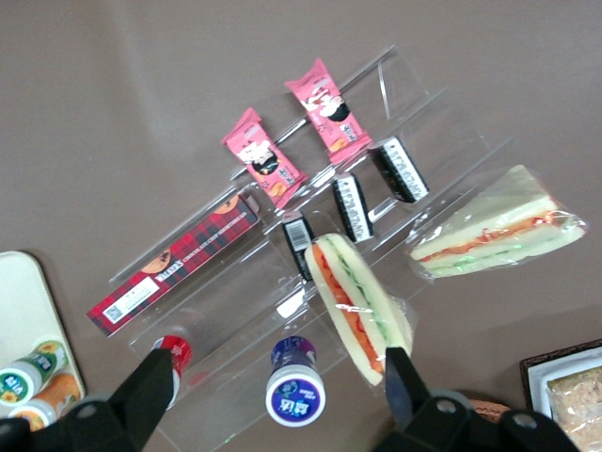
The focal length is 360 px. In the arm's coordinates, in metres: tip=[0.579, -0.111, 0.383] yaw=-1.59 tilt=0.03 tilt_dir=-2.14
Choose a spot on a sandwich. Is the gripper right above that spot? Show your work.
Sandwich: at (513, 221)
Where the gripper would land: (291, 242)
Offset right in the image ≈ 0.194 m
Offset up in the image ≈ 0.031 m
Image right, in the arm's axes = (cos(yaw), sin(yaw)) = (cos(-1.59), sin(-1.59)) = (-0.019, -1.000)
Image up, in the arm's axes = (-sin(yaw), cos(yaw)) = (1.000, -0.019)
Move = offset right × image right + offset up × image up = 0.194 × (-0.019, -1.000) + 0.031 × (1.000, -0.019) = (0.027, -0.195) m
Goal = tip + move = (0.579, -0.111) + (0.027, -0.195) = (0.606, -0.306) m
Length of the move = √(0.027² + (-0.195)²) = 0.197 m
Lined up (within 0.02 m)? 0.197 ≥ 0.02, so no
